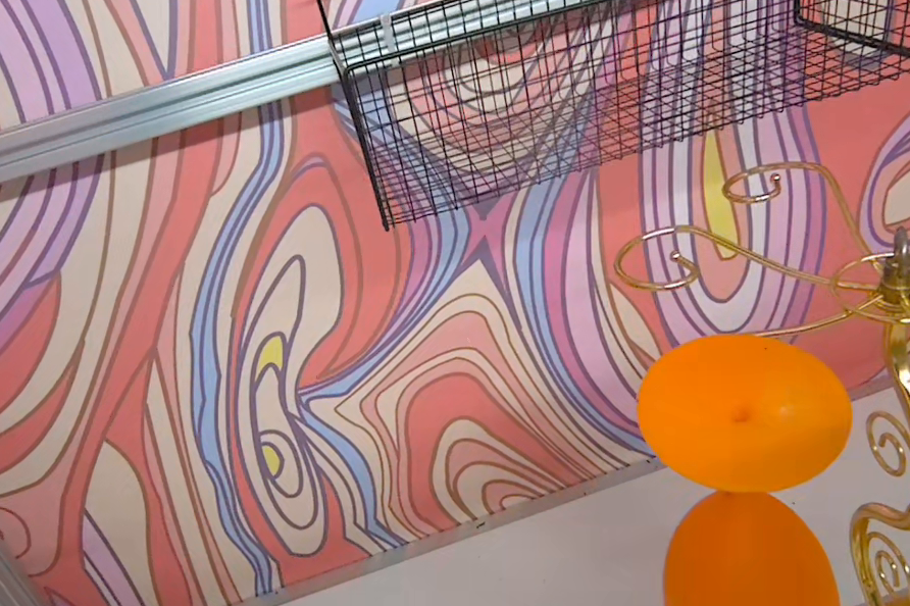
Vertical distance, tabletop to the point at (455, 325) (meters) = 0.20
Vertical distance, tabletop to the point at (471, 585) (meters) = 0.00
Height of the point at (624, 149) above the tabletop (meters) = 0.31
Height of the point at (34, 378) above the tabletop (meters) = 0.28
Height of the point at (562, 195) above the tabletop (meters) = 0.28
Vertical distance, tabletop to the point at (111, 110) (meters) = 0.46
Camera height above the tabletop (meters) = 0.51
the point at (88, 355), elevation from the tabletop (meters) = 0.29
